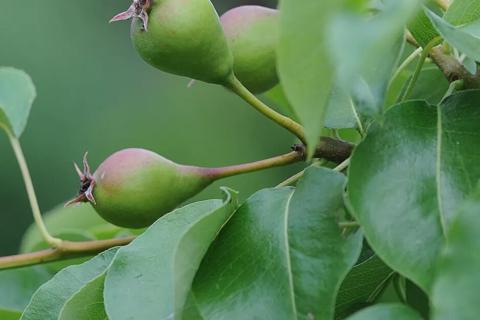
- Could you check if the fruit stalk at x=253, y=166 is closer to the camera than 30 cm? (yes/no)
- yes
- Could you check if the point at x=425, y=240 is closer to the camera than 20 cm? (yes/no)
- yes
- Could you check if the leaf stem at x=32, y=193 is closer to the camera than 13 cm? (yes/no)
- no
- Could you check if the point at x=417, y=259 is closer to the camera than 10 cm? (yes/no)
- no
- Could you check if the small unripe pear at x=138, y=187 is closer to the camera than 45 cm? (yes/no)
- yes
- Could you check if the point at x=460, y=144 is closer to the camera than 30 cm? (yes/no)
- yes
